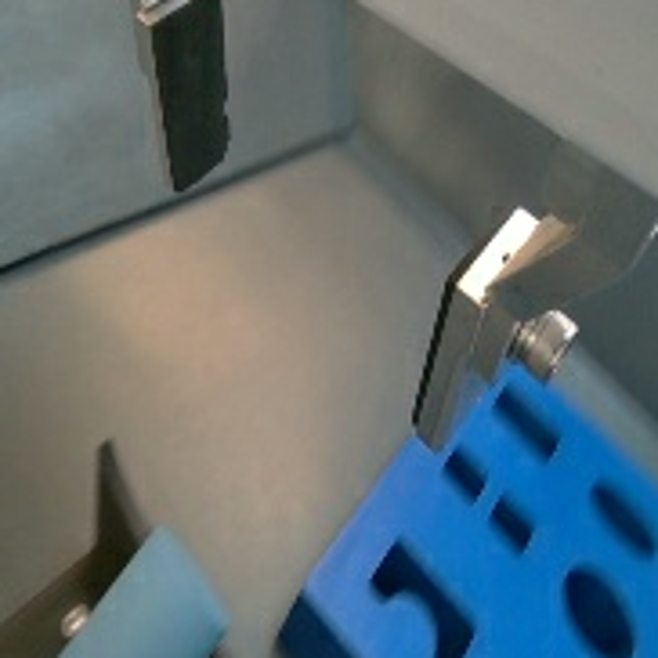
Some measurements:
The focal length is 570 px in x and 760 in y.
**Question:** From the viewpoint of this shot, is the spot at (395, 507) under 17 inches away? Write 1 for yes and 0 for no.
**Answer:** 1

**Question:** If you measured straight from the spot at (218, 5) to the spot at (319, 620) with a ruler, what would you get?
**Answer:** 7.9 inches.

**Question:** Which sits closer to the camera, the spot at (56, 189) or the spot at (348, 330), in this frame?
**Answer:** The spot at (56, 189).

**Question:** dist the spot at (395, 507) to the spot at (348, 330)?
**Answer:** 6.3 inches.

